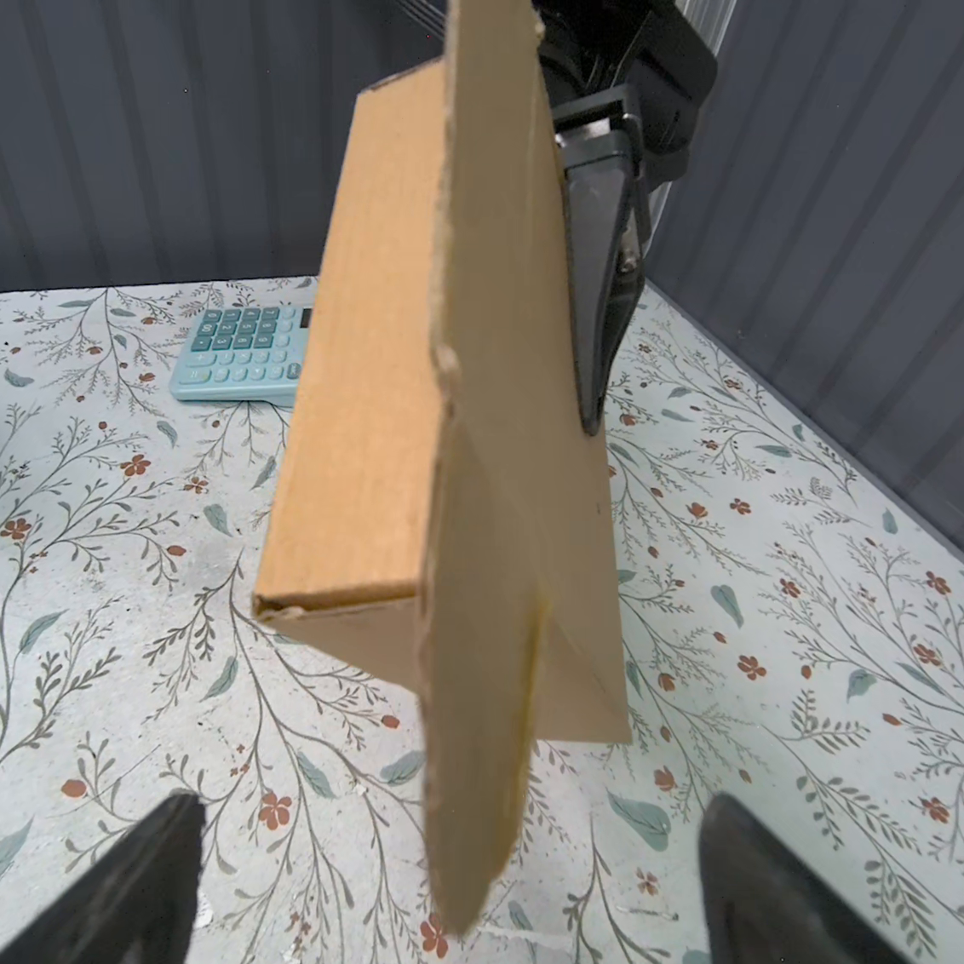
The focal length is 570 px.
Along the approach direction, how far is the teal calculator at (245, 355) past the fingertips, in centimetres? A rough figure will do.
41 centimetres
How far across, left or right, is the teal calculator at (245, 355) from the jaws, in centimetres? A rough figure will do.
left: 18 centimetres
